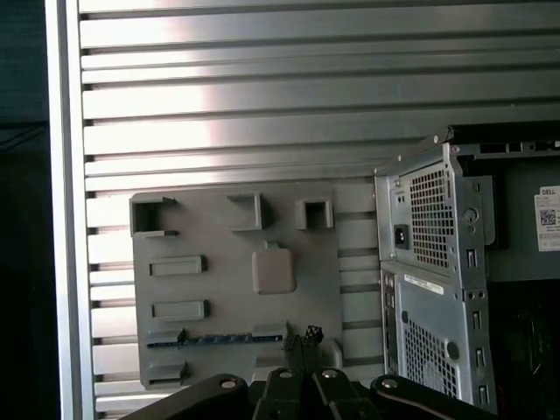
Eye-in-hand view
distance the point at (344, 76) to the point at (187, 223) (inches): 9.3
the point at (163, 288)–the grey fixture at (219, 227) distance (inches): 3.4
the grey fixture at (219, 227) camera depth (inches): 14.6
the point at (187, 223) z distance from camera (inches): 14.6
